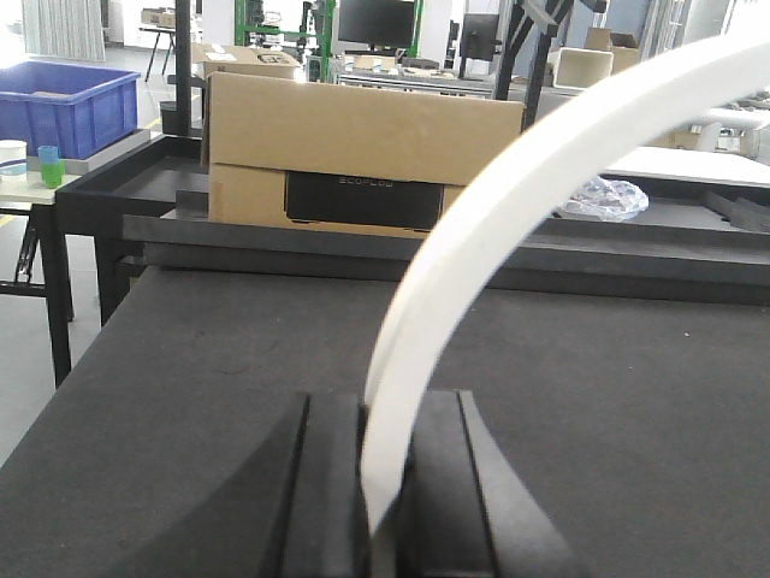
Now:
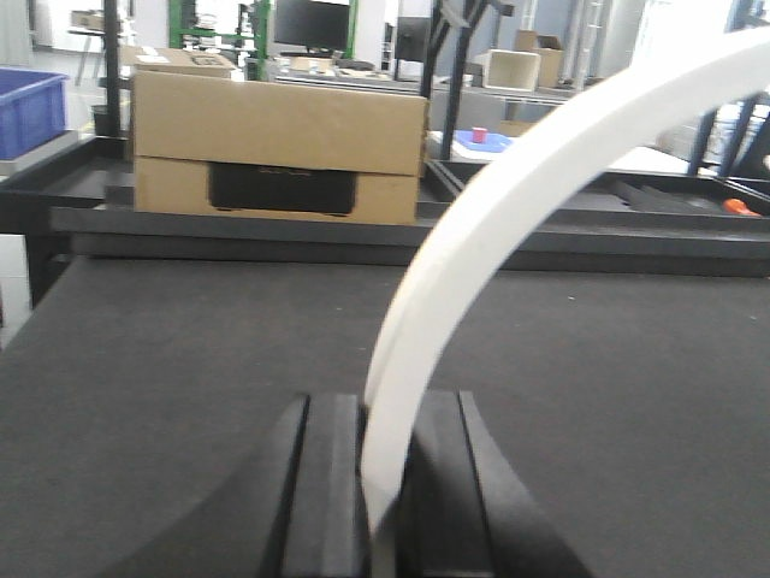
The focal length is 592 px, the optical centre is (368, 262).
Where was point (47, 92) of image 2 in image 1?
[120, 89]
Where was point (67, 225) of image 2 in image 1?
[139, 234]
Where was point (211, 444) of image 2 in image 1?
hidden
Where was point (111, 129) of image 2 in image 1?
[180, 127]
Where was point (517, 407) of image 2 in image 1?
[638, 468]
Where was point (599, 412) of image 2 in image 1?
[735, 478]
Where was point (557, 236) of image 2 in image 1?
[662, 260]
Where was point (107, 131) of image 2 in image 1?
[177, 130]
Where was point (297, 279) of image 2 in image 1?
[375, 299]
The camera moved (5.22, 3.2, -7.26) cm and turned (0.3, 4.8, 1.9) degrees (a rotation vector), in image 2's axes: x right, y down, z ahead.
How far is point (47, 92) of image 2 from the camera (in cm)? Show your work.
In image 1: (120, 89)
Lens distortion: small
With the camera's turn undone = (120, 89) rotated by (-0.3, -4.8, -1.9) degrees = (54, 95)
Parallax in x = 54 − 47 = 7 px, too small to triangulate
Depth by eye ≈ 157.9 cm
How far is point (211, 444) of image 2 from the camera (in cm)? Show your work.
In image 1: hidden, so can't triangulate
Depth by eye ≈ 57.6 cm
